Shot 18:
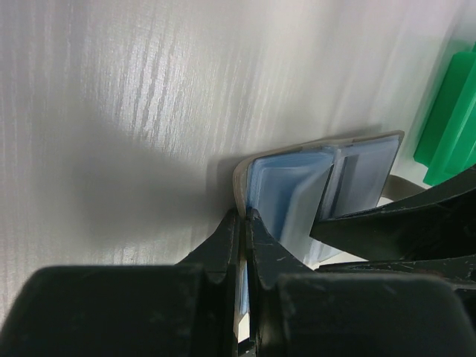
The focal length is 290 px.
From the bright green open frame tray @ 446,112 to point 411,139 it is 1.4 inches.
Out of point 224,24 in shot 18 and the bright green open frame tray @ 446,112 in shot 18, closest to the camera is point 224,24 in shot 18.
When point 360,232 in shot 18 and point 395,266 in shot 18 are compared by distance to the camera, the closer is point 395,266 in shot 18.
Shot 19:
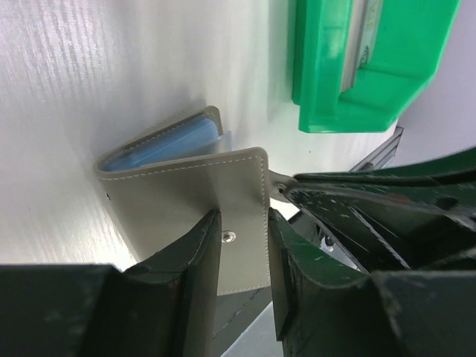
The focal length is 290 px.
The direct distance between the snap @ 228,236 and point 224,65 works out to 4.0 inches.
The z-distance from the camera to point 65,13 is 4.2 inches.
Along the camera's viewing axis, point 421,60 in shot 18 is 8.3 inches out.
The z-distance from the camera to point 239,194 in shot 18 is 5.3 inches.
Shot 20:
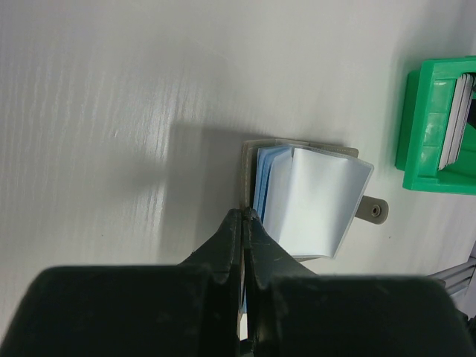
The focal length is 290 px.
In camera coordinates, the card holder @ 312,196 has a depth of 7.8 inches.
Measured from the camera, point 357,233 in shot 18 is 7.4 inches away.
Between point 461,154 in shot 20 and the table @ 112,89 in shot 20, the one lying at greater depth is point 461,154 in shot 20.
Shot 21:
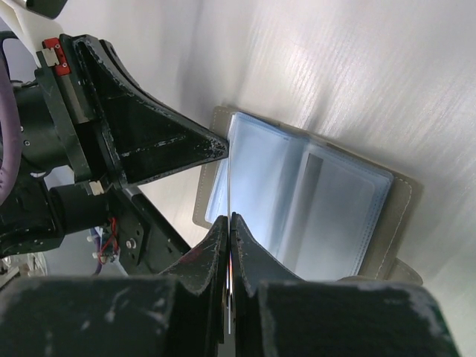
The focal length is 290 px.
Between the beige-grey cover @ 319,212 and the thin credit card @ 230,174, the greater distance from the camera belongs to the thin credit card.
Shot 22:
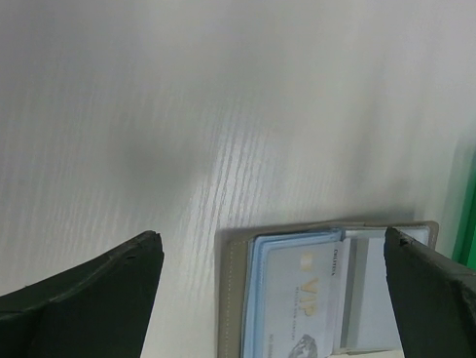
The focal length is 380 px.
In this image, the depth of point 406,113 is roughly 10.4 inches.
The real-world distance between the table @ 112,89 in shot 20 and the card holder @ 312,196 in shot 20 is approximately 5.4 inches.
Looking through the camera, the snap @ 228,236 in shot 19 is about 6.2 inches away.
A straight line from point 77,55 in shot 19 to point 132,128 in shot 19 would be 1.6 inches long.
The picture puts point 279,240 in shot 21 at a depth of 8.1 inches.
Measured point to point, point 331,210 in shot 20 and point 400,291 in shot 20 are 7.2 inches apart.
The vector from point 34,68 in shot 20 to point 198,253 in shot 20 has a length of 4.0 inches.
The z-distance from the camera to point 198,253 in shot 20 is 3.5 inches.
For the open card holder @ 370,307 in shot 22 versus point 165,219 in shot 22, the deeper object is the open card holder @ 370,307 in shot 22.
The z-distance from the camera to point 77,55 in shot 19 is 4.5 inches.
